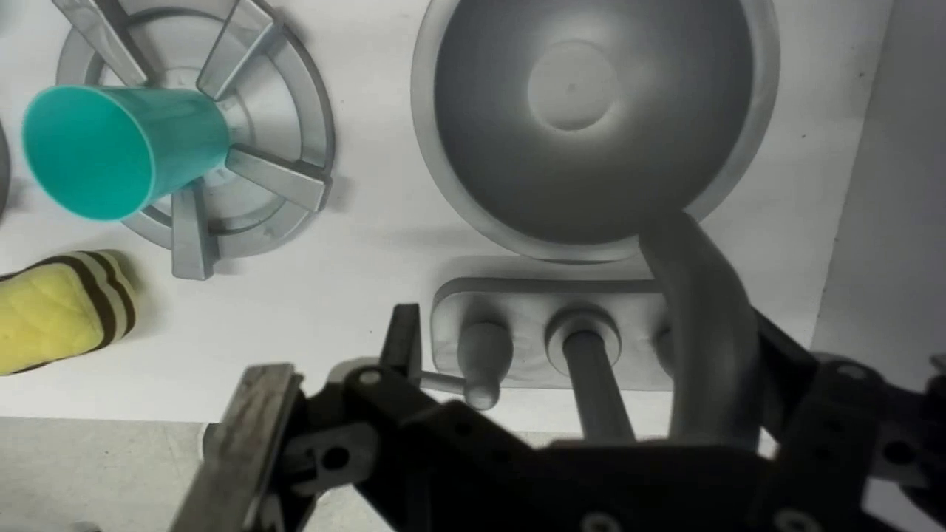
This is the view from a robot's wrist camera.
Width of the teal cup please. Use a full sentence. -> The width of the teal cup is 5.0 cm.
Depth of the burner from the viewer? Use a full sentence. -> The burner is at a depth of 25.9 cm.
Judging from the image, how far is the burner at (317, 122) from the round sink basin at (429, 126)? Reply in plain English. -> Straight-line distance, the burner to the round sink basin: 5.5 cm.
Find the distance between the teal cup at (178, 133) and the toy faucet at (597, 383). Use a full sentence. -> The teal cup and the toy faucet sit about 20.3 cm from each other.
